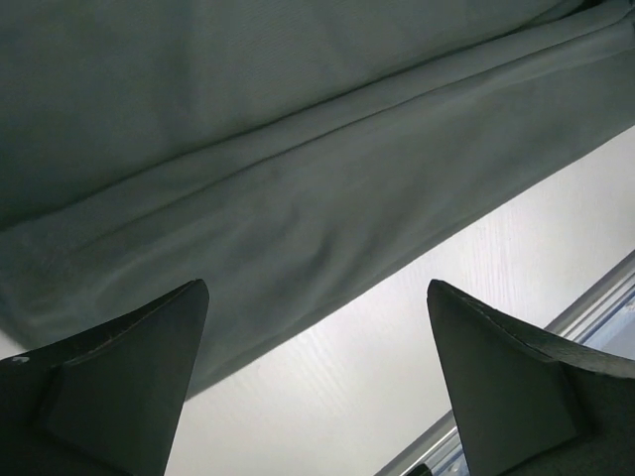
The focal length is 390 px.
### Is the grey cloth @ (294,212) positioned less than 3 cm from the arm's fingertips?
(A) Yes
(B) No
(B) No

